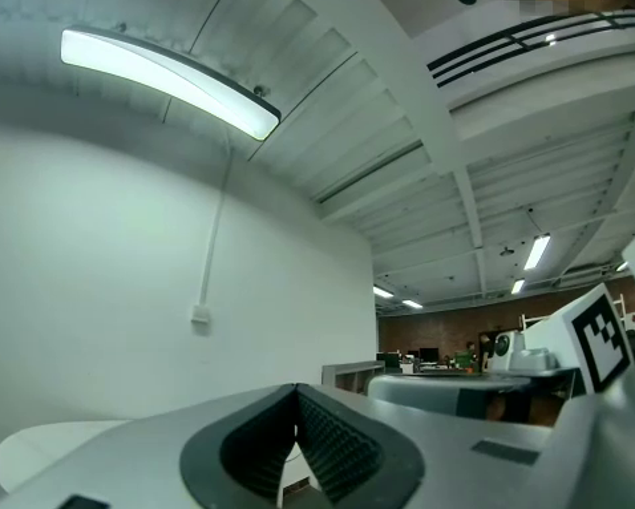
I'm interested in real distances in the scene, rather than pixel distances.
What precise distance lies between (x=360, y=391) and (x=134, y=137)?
2619 millimetres

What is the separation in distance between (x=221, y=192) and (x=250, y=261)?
0.522 meters

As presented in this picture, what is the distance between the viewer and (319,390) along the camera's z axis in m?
0.091

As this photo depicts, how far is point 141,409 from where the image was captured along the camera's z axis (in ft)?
1.800

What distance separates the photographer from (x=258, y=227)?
141.7 cm

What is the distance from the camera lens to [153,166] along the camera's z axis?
96.6 cm

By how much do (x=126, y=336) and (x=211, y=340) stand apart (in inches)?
17.36

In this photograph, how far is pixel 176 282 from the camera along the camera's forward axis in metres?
0.899

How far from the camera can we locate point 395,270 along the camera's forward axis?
10.970 feet

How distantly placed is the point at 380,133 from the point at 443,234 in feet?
5.813

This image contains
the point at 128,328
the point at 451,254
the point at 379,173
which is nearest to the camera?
the point at 128,328

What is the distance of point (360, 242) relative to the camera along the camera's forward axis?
251.0 cm

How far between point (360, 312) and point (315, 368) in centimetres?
86.2

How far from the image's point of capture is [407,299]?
4373 millimetres

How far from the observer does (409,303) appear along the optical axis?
4416 millimetres

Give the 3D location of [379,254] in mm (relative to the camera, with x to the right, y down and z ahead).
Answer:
(945, -13, 3060)

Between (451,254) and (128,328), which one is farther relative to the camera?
(451,254)

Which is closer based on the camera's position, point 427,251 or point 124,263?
point 124,263

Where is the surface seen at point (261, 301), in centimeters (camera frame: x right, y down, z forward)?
(-36.8, 30.0, 124.6)

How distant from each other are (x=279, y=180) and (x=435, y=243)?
2.307 m

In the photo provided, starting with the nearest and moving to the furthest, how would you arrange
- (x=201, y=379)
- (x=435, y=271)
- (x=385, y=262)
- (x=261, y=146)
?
(x=201, y=379) < (x=261, y=146) < (x=385, y=262) < (x=435, y=271)

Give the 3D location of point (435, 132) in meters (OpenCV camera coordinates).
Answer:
(0.725, -0.767, 1.103)

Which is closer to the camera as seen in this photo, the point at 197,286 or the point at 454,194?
the point at 197,286
